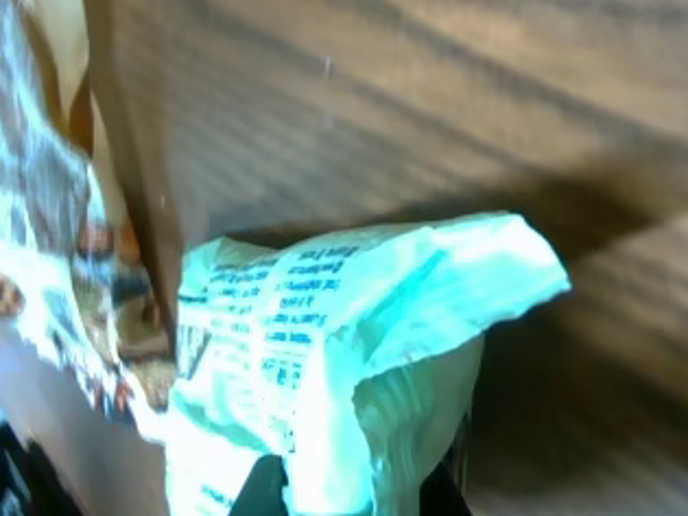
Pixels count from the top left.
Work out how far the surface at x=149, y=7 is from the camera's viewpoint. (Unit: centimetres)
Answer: 16.3 cm
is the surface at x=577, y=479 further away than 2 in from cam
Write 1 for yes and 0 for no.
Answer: 1
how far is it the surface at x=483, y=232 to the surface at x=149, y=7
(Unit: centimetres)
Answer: 12.2 cm
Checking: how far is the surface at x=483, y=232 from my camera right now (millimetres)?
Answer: 71 mm
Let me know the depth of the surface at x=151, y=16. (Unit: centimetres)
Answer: 16.3 cm
